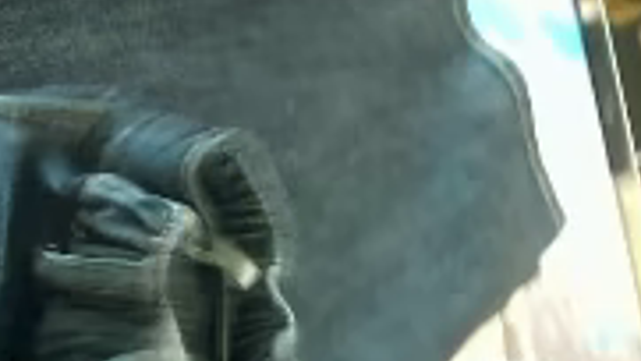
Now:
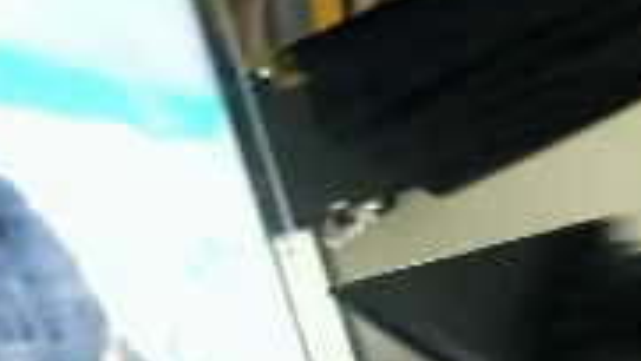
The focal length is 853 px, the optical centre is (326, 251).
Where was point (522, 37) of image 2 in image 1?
out of view
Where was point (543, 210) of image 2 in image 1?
out of view
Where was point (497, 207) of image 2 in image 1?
out of view
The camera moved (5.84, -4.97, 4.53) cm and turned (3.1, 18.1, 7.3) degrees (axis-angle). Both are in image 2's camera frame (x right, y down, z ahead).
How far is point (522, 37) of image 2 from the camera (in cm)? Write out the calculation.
In image 1: out of view, so can't triangulate
Depth ≈ 108.8 cm
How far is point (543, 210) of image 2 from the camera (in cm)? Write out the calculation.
In image 1: out of view, so can't triangulate
Depth ≈ 180.9 cm
